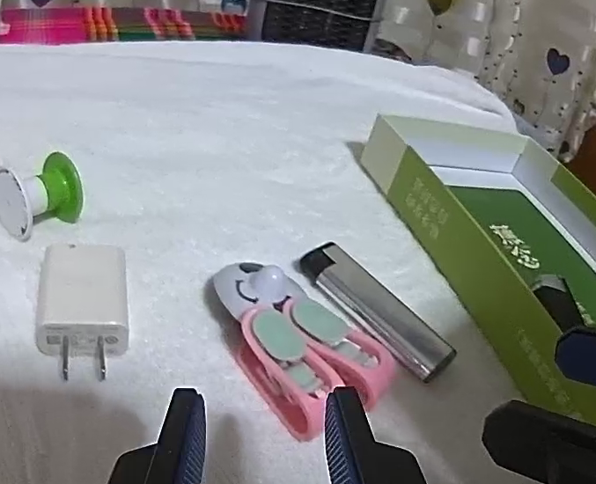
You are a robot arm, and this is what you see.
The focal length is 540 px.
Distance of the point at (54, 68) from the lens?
33.6cm
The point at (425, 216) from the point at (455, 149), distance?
10.4cm
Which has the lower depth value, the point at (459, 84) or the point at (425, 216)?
The point at (425, 216)
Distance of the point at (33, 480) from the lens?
14.0cm
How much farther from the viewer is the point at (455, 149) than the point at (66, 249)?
16.8cm
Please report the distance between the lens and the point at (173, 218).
25.5cm
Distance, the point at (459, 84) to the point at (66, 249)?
41.1cm
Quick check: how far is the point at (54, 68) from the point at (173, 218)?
17.6cm
